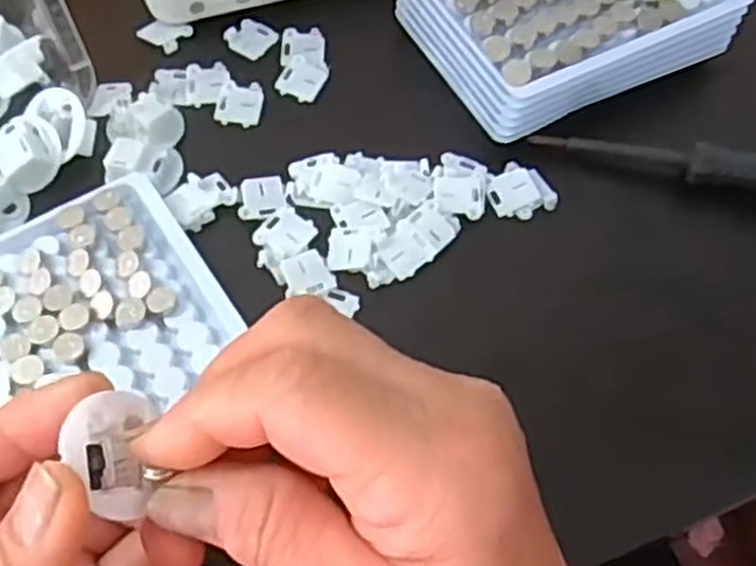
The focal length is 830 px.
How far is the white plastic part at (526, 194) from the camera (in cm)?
35.4
